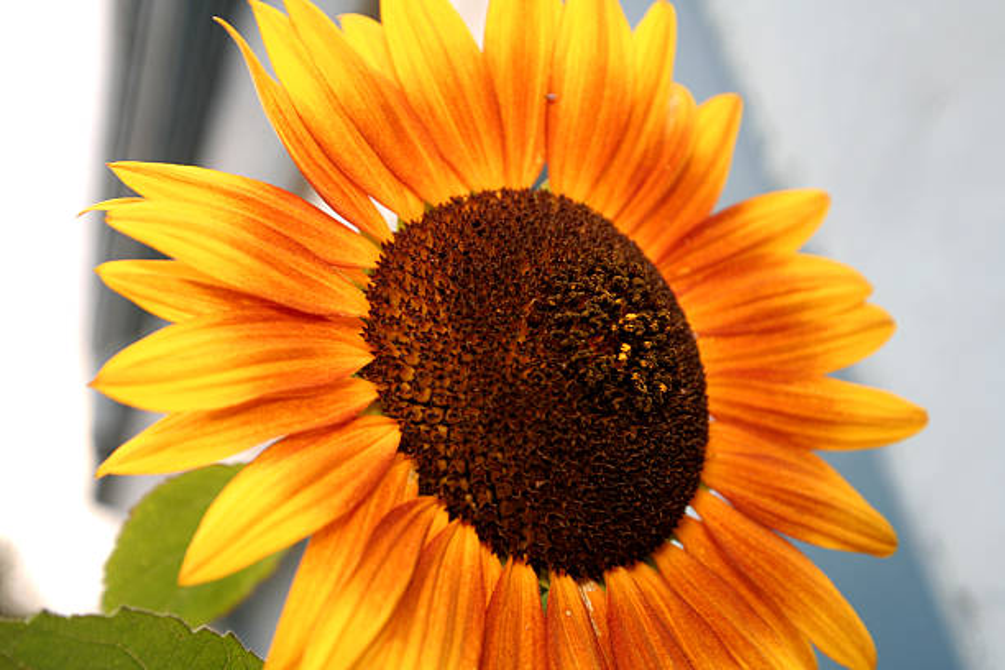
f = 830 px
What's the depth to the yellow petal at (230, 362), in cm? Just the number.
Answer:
14.3
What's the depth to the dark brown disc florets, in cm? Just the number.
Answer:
16.6
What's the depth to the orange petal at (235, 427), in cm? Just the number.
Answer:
14.3
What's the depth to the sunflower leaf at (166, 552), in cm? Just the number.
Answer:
21.8
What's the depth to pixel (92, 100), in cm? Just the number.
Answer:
29.5
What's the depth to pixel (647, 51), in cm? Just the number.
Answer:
21.8
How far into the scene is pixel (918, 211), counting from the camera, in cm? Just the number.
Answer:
30.8
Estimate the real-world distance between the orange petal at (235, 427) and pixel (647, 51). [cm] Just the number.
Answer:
14.4
